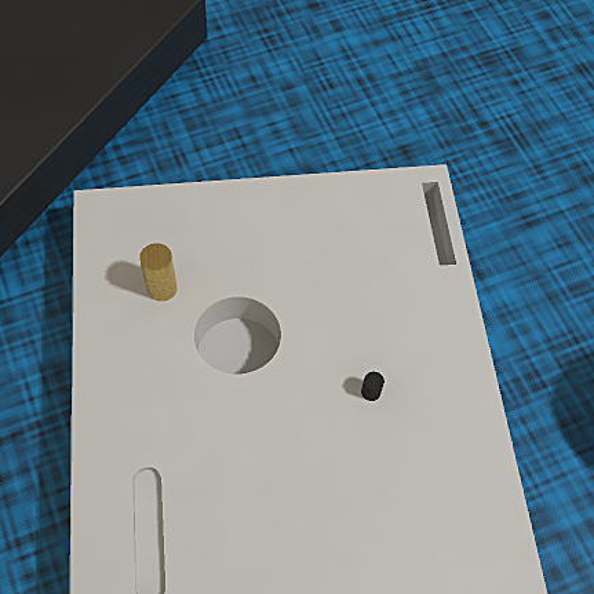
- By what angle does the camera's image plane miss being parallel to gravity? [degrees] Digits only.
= 60
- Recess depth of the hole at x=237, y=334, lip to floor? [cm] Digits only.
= 2
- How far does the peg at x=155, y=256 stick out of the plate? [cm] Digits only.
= 2
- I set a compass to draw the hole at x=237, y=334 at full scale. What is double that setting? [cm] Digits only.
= 3
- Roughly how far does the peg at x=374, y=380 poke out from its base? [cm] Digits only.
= 1
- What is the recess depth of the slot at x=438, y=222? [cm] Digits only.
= 1
